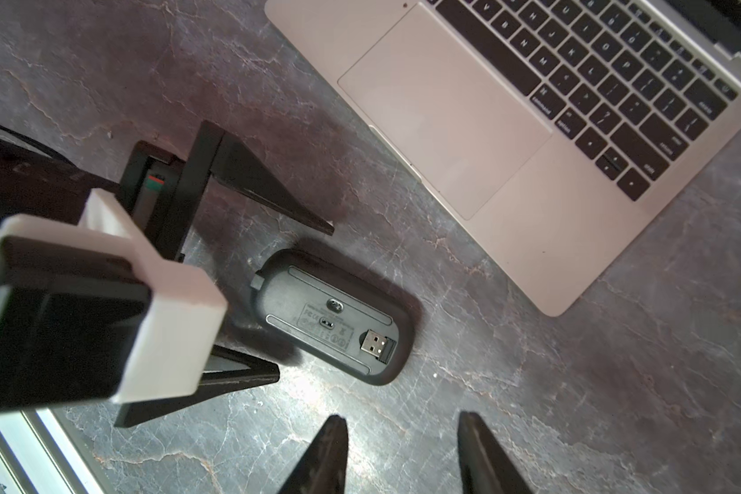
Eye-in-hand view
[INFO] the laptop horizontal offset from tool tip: right 0.11 m
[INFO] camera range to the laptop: 0.21 m
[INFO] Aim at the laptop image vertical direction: up
